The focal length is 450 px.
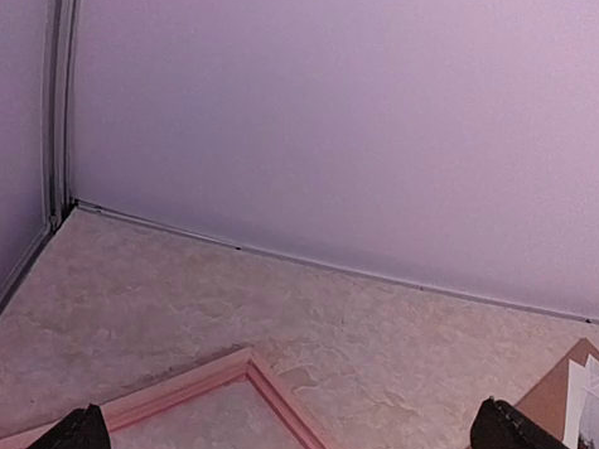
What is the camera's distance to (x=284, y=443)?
1.285 feet

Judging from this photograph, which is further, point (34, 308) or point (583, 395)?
point (583, 395)

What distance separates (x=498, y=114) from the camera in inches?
19.95

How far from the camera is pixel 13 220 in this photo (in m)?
0.46

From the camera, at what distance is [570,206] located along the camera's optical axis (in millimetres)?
584

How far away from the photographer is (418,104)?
502 mm

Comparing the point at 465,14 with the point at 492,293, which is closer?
the point at 465,14

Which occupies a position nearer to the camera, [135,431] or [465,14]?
[135,431]

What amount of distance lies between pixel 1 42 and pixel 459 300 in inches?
26.79

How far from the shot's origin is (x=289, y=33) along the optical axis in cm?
45.5

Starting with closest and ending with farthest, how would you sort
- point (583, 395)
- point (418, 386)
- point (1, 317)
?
point (1, 317), point (418, 386), point (583, 395)

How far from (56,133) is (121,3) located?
184 mm

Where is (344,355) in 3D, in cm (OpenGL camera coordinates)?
(5.3, -15.2, -50.5)

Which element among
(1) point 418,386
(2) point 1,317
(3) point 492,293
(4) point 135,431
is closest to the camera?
(4) point 135,431

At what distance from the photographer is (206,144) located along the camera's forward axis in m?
0.53

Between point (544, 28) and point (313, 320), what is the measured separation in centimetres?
45.5

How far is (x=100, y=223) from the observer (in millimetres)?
561

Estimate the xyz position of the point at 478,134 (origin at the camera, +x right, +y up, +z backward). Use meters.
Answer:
(0.226, 0.112, -0.523)

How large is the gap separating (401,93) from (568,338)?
50.1 centimetres

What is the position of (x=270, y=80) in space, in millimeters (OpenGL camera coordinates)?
(-32, 163, -486)

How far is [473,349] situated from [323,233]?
0.27 meters

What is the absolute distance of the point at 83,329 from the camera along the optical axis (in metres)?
0.42

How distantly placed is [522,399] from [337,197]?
370 mm
